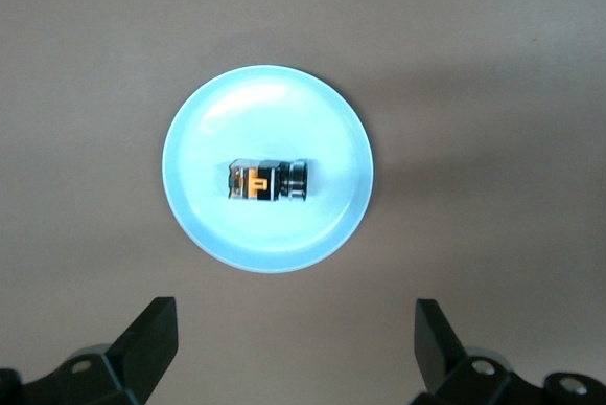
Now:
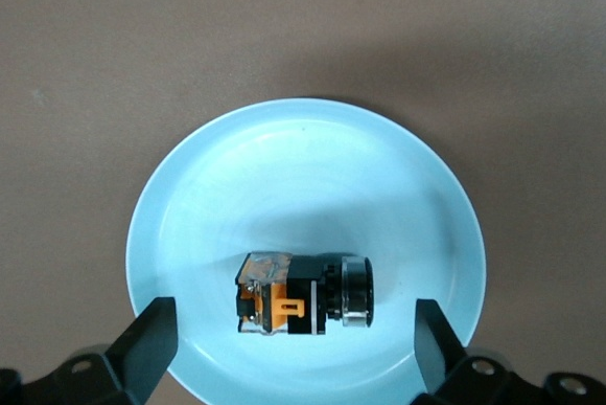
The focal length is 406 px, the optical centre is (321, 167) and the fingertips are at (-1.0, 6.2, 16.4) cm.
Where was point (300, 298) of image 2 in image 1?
[265, 178]
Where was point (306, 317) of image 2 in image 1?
[268, 190]
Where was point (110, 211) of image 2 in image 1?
[153, 130]
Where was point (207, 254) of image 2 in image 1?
[212, 159]
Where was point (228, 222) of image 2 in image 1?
[226, 139]
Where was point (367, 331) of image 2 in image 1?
[303, 205]
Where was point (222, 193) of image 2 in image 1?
[223, 121]
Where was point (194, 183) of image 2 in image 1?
[207, 114]
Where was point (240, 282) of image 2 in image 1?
[231, 168]
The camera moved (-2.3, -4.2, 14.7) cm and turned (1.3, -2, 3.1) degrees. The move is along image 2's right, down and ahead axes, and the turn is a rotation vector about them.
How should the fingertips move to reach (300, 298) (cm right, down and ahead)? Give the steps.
Same point in image 1: (265, 178)
Lens distortion: small
With the camera's turn undone = (265, 178) rotated by (-1.3, 2, -3.1) degrees = (280, 190)
Parallax in y = 190 - 298 = -108 px
Pixels from centre = 190 - 167 = 23 px
Depth = (focal length × move down - pixels from centre × move ahead) / parallax = (406 × (-4.2) - 23 × 14.7) / (-108) = (-1705.2 - 338.1) / (-108) = -2043.3 / (-108) = 18.9 cm
Right of the camera = (x - centre x) × depth / focal length = (300 - 321) × 18.9 / 406 = -1.0 cm
Down from the camera = (y - centre y) × depth / focal length = (298 - 167) × 18.9 / 406 = 6.1 cm
From the fingertips = (right, down, depth) - fingertips = (-1.0, 6.1, 18.9) - (-1.0, 6.2, 16.4) = (0.0, -0.1, 2.5) cm
Between the fingers? no
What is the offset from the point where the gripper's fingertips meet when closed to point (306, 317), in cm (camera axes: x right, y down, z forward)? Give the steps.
Same point in image 1: (268, 190)
Lens distortion: small
With the camera's turn undone = (268, 190) rotated by (-1.3, 2, -3.1) degrees = (284, 202)
Parallax in y = 202 - 317 = -115 px
Pixels from centre = 202 - 167 = 35 px
Depth = (focal length × move down - pixels from centre × move ahead) / parallax = (406 × (-4.2) - 35 × 14.7) / (-115) = (-1705.2 - 514.5) / (-115) = -2219.7 / (-115) = 19.3 cm
Right of the camera = (x - centre x) × depth / focal length = (306 - 321) × 19.3 / 406 = -0.7 cm
Down from the camera = (y - centre y) × depth / focal length = (317 - 167) × 19.3 / 406 = 7.1 cm
From the fingertips = (right, down, depth) - fingertips = (-0.7, 7.1, 19.3) - (-1.0, 6.2, 16.4) = (0.3, 0.9, 2.9) cm
Between the fingers? no
